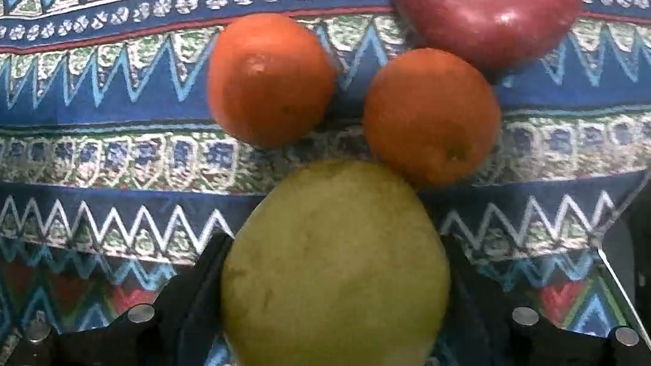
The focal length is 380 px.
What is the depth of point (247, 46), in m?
0.116
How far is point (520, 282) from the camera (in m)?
0.125
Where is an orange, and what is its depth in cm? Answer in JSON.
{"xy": [431, 120], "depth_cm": 10.6}
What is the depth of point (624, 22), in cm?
14.2
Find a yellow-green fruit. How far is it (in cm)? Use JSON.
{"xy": [336, 274], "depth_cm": 7.8}
